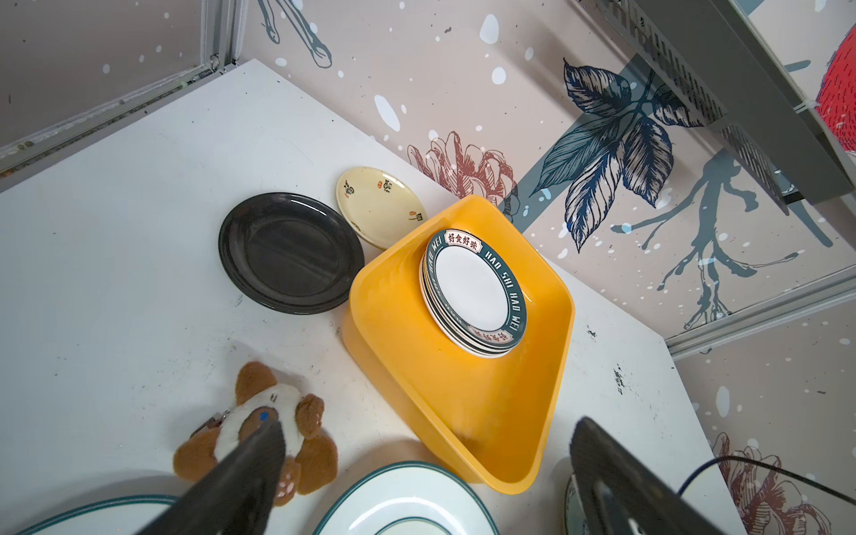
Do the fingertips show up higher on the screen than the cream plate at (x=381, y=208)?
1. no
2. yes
1

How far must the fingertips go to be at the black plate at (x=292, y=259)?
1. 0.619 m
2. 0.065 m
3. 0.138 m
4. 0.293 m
4

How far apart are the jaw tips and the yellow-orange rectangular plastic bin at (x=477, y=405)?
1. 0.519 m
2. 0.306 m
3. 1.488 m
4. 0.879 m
2

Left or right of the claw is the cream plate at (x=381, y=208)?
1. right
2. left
2

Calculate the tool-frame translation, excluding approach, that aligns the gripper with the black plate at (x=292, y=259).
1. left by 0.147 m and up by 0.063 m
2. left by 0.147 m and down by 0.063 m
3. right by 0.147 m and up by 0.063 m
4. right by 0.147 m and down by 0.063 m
2

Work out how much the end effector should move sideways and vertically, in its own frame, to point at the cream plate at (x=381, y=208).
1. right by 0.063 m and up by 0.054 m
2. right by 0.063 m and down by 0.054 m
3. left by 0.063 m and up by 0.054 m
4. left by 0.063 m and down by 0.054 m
4

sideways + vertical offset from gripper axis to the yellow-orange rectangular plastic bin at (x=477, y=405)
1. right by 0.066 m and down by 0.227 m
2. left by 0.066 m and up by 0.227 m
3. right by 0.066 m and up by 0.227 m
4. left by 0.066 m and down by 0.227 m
1

